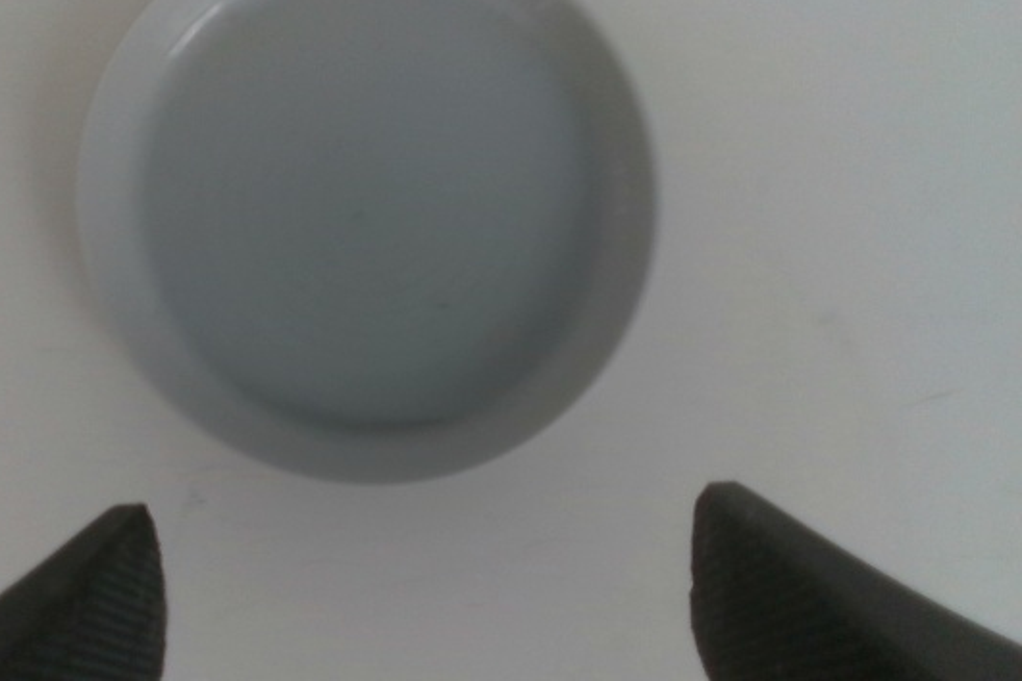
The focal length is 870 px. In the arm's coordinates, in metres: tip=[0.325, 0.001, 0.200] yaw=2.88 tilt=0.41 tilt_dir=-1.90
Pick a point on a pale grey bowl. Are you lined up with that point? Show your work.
Pale grey bowl: pixel (364, 220)
Where the gripper would land: (408, 452)
Gap right in the picture ≈ -0.013 m
Gap up in the picture ≈ 0.080 m
Picture right, in the arm's axes = (cos(yaw), sin(yaw)) = (cos(2.88), sin(2.88)) = (-0.966, 0.259)
Picture up, in the arm's axes = (-sin(yaw), cos(yaw)) = (-0.259, -0.966)
Move = gap right * picture right + gap up * picture up = -0.013 * (-0.966, 0.259) + 0.080 * (-0.259, -0.966) = (-0.008, -0.081) m
Target = tip + move = (0.325, 0.001) + (-0.008, -0.081) = (0.317, -0.080) m
Distance to move = sqrt((-0.008)^2 + (-0.081)^2) = 0.081 m
Lined up (within 0.02 m)? 0.081 >= 0.02, so no
